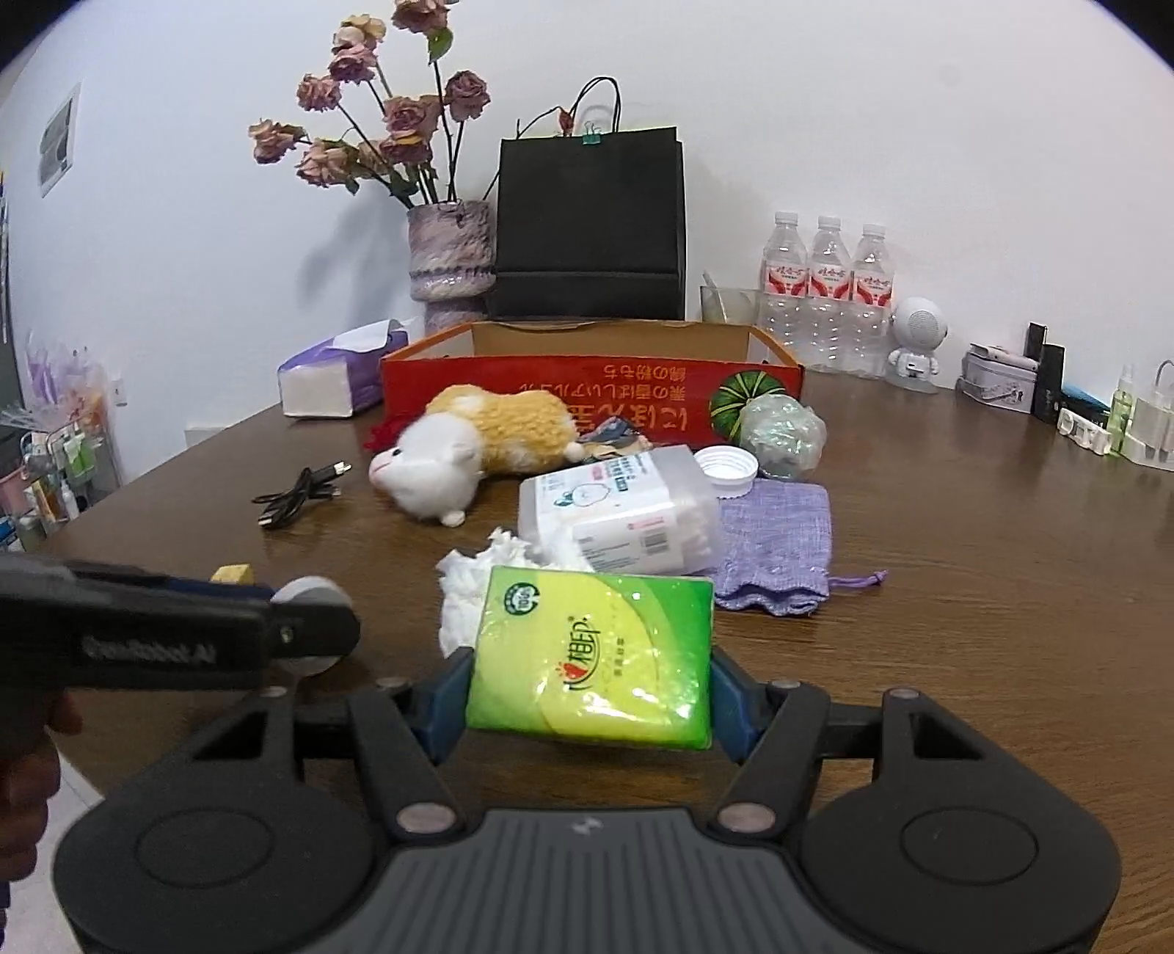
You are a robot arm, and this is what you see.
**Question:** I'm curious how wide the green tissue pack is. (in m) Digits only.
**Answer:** 0.057

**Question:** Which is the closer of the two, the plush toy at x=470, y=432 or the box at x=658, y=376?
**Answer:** plush toy

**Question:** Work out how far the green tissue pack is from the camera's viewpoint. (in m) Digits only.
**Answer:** 0.129

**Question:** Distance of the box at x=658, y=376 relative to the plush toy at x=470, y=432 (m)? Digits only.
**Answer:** 0.145

